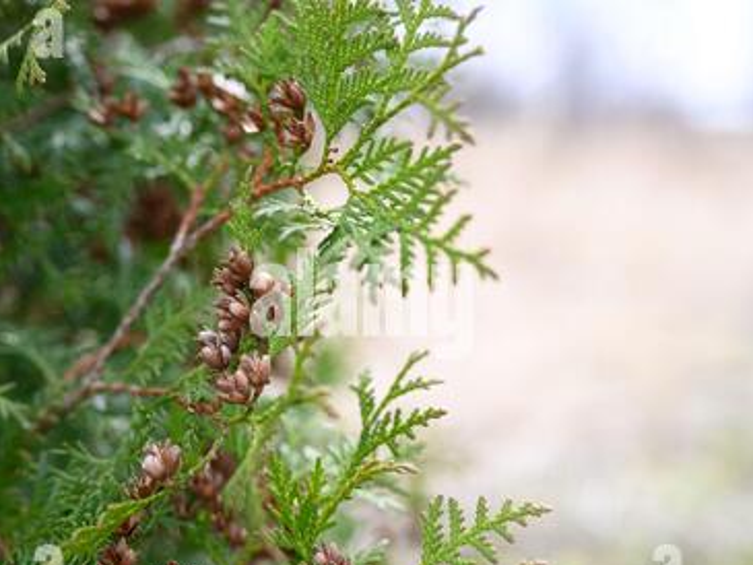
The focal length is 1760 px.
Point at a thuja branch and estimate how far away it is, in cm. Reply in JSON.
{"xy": [157, 281], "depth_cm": 45.9}
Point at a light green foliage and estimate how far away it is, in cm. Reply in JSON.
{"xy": [456, 563], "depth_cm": 41.0}
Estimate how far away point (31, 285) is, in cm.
55.9
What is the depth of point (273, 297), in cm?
40.6
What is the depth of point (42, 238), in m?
0.524
